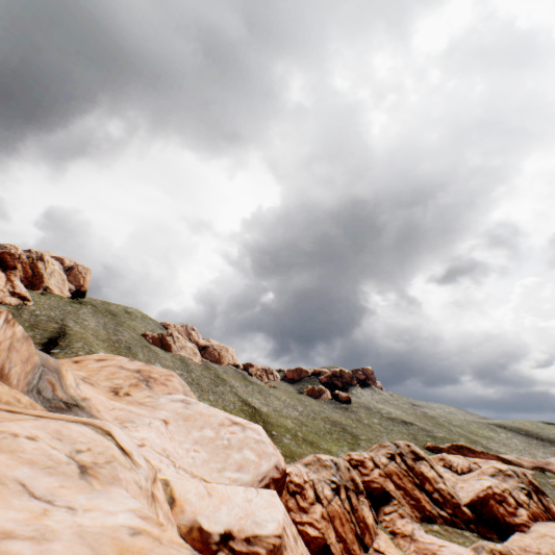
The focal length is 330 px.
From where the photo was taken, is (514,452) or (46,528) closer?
(46,528)

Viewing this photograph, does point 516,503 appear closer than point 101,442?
No

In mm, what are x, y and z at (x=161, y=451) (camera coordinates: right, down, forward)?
(-5355, 7988, 15552)

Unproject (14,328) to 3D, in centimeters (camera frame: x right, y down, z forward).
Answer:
(-919, 179, 1138)

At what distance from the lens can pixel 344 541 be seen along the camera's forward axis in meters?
34.0

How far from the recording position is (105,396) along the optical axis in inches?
747

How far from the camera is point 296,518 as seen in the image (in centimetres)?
3283

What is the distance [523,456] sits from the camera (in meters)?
75.9

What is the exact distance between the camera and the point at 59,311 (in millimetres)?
78344

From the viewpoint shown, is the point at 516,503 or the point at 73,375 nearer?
the point at 73,375

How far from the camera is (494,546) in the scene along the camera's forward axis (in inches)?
1417

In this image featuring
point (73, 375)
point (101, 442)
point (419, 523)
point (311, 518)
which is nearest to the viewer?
point (101, 442)

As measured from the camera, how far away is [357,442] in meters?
67.6

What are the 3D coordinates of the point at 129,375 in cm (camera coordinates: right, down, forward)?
(-1040, 685, 2332)

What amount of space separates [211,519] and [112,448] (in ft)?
15.4

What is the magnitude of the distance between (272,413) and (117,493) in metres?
68.5

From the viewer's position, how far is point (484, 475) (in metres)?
51.6

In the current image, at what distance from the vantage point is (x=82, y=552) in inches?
164

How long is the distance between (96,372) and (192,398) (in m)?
6.84

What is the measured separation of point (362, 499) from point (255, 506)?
111ft

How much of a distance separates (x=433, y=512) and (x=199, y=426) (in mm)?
40364

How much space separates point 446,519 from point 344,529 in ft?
57.5

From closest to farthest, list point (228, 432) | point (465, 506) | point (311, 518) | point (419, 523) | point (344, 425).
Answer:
1. point (228, 432)
2. point (311, 518)
3. point (419, 523)
4. point (465, 506)
5. point (344, 425)
